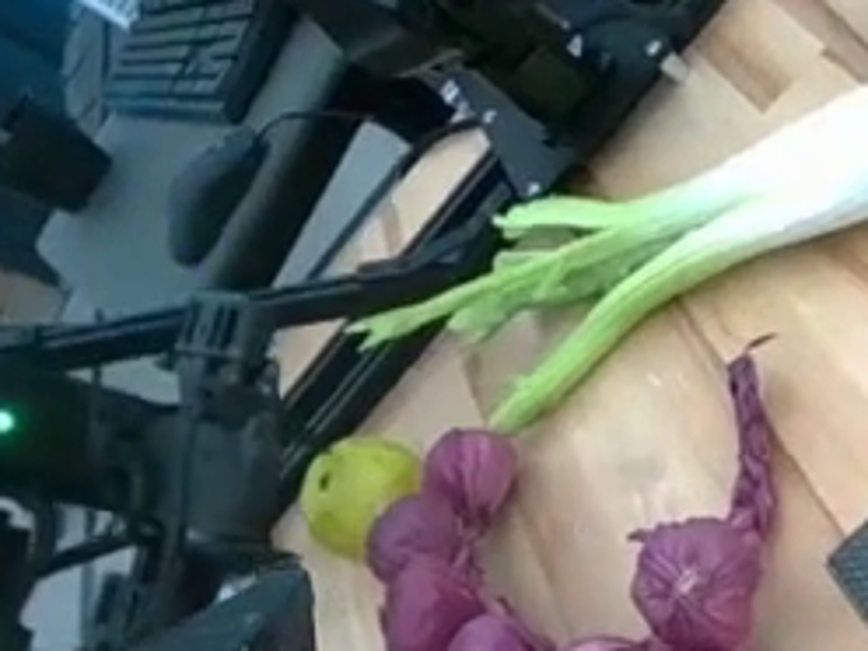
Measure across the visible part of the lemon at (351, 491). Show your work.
Actual span ≈ 6.5 cm
Endpoints: (316, 536), (389, 443)
Span in pixels = √((389 - 316)² + (536 - 443)²) = 118 px
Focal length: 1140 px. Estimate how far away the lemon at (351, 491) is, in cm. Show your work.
Distance = focal length × actual span / span in pixels = 1140 × 6.5 / 118 = 62.8 cm
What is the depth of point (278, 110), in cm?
94.0
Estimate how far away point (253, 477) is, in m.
0.503
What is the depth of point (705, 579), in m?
0.409
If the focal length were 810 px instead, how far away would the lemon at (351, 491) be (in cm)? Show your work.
Distance = focal length × actual span / span in pixels = 810 × 6.5 / 118 = 44.6 cm
